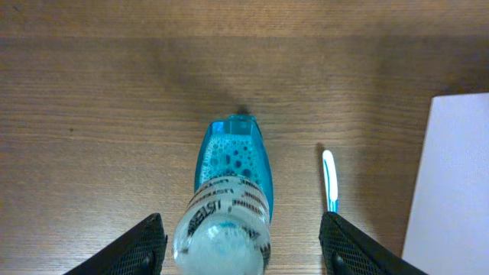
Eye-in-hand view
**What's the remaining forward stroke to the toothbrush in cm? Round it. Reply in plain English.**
Along where the gripper points, the separation between its tips and the toothbrush is 14 centimetres.

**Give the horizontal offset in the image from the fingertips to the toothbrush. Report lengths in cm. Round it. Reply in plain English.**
Laterally, the toothbrush lies away from the gripper tips by 8 centimetres to the right.

